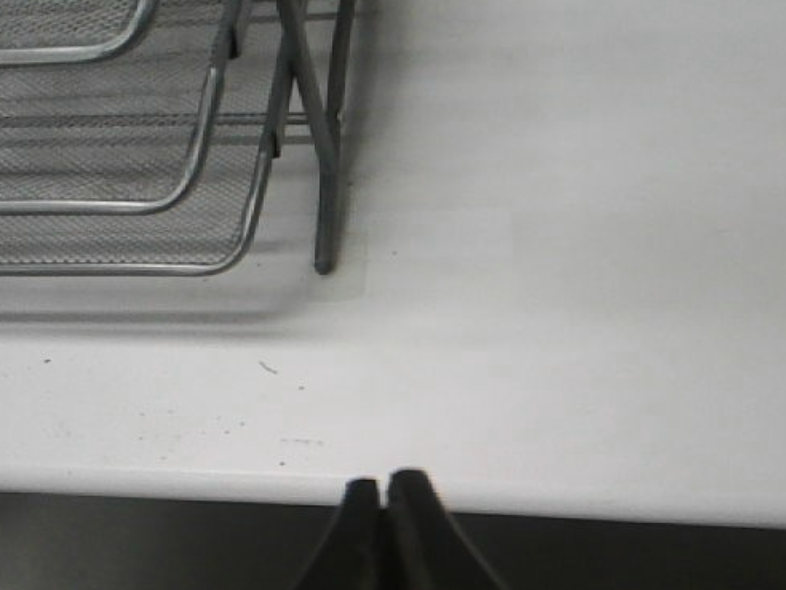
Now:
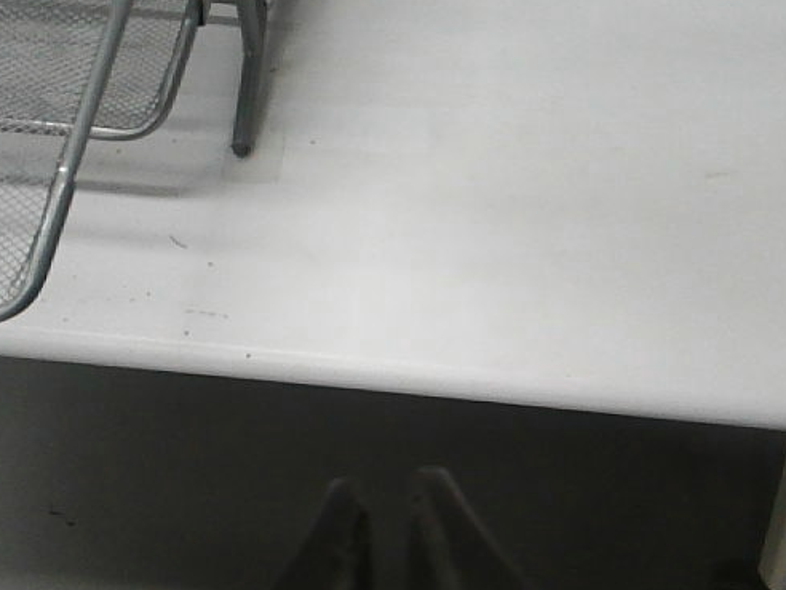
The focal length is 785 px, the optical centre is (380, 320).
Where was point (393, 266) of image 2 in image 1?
[488, 376]
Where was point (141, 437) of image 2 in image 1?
[247, 531]
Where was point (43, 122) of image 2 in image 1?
[134, 264]
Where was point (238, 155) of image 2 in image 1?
[321, 273]
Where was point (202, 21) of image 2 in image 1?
[276, 152]
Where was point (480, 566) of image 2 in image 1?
on the gripper
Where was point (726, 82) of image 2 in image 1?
out of view
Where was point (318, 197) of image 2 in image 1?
[405, 309]
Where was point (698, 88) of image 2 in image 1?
out of view
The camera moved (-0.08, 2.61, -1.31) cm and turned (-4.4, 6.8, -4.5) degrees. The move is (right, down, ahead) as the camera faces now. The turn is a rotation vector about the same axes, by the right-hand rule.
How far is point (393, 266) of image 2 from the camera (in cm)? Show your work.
In image 1: (488, 376)
Lens distortion: small
Without the rotation = (488, 376) rotated by (4.4, -6.8, 4.5) degrees = (392, 320)
Shift in y = 320 - 266 = 54 px
Pixels from centre = 320 - 320 = 0 px
Depth = (focal length * move down - pixels from centre * move ahead) / shift = (785 * 2.61 - 0 * (-1.31)) / 54 = (2048.85 - 0) / 54 = 2048.85 / 54 = 37.9 cm
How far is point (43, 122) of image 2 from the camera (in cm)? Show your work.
In image 1: (134, 264)
Lens distortion: small
Without the rotation = (134, 264) rotated by (4.4, -6.8, 4.5) degrees = (32, 175)
Shift in y = 175 - 122 = 53 px
Pixels from centre = 175 - 320 = -145 px
Depth = (focal length * move down - pixels from centre * move ahead) / shift = (785 * 2.61 - (-145) * (-1.31)) / 53 = (2048.85 - 189.95) / 53 = 1858.9 / 53 = 35.1 cm
